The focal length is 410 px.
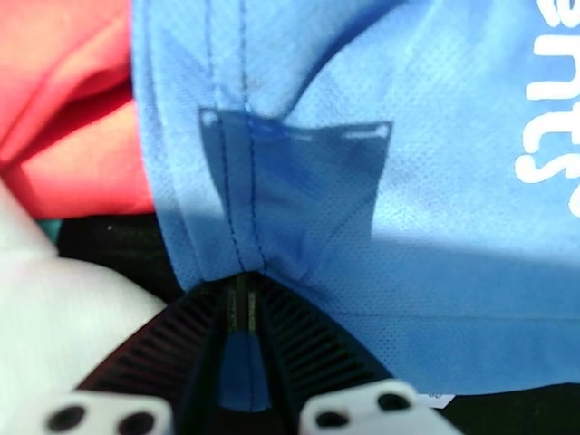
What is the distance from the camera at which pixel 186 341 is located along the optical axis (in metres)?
0.09

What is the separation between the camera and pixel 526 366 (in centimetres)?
13.9

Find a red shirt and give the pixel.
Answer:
[64, 109]

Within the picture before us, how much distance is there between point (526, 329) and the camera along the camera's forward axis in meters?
0.14

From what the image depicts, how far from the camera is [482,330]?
138 millimetres

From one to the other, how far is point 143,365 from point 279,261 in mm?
52

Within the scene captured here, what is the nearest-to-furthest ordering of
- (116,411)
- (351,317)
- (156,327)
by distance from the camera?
1. (116,411)
2. (156,327)
3. (351,317)

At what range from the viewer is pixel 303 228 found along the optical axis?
123mm

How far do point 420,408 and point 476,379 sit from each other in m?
0.08

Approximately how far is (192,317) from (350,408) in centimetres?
4.5

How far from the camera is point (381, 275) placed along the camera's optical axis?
131mm

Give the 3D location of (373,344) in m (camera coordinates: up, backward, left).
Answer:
(-0.044, -0.135, -0.031)

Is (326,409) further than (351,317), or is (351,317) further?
(351,317)

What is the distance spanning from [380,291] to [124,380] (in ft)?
0.27

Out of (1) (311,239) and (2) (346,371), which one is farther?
(1) (311,239)

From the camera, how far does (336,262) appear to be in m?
0.13

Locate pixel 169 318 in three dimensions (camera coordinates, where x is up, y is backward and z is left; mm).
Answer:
(-26, -100, 27)

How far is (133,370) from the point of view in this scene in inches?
3.26
